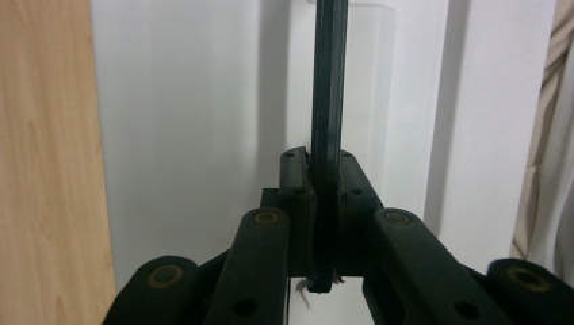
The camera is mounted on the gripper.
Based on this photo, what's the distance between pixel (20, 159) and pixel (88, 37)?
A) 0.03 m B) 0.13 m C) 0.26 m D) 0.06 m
B
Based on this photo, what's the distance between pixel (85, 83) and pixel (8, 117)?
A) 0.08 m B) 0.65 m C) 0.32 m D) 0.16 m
A
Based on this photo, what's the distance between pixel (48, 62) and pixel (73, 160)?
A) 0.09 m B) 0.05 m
A
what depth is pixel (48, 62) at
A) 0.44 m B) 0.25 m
B
